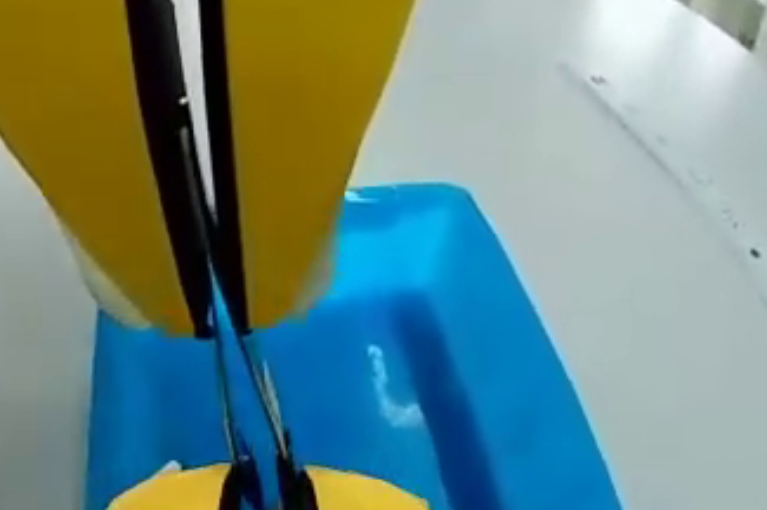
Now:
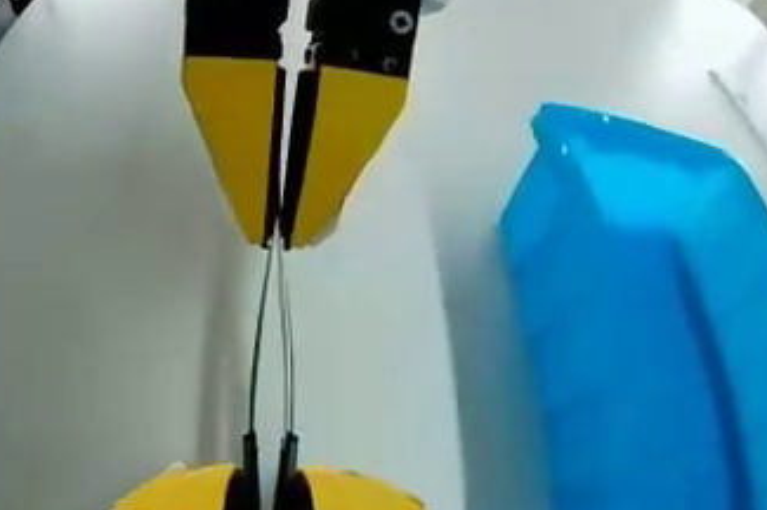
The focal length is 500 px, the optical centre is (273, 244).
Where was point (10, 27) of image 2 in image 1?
out of view
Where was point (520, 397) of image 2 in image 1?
hidden
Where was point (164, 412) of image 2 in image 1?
out of view
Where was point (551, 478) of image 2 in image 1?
out of view
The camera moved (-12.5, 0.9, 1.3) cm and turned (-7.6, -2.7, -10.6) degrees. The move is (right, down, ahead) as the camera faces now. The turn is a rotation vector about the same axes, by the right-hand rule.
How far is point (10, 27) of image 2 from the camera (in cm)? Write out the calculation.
Match in image 1: out of view, so can't triangulate
Depth ≈ 25.5 cm
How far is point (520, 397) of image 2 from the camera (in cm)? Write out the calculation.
Match in image 1: hidden, so can't triangulate
Depth ≈ 13.9 cm
